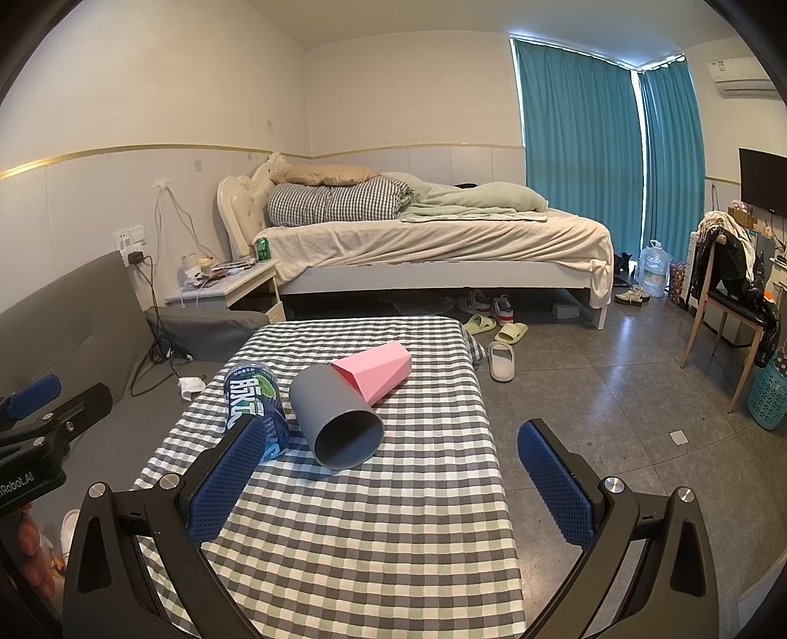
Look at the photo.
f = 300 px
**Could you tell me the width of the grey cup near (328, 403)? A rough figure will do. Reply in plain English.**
Roughly 0.06 metres.

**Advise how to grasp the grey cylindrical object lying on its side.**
Grip gently across its curved sides.

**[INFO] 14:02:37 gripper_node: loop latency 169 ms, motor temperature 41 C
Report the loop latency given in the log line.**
169 ms

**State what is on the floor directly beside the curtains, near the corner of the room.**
A large clear blue water bottle is on the floor next to the curtains.

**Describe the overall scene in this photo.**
This is a bedroom with a bed against the far wall, teal curtains, a grey sofa on the left and a chair draped with clothes on the right. In the foreground, a few objects lie on a surface covered with a checked cloth. Black gripper jaws with blue pads reach in from the bottom of the view.

